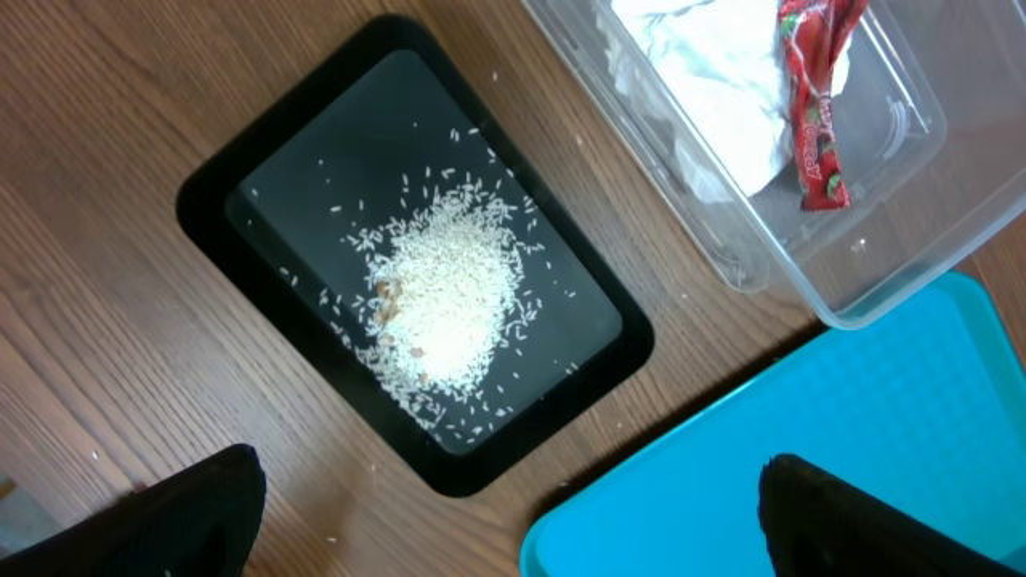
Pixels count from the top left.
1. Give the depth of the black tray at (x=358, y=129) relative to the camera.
Approximately 34.1 centimetres.
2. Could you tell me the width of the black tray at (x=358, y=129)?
Approximately 20.6 centimetres.
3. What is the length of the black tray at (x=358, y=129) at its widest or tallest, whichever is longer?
Approximately 29.5 centimetres.
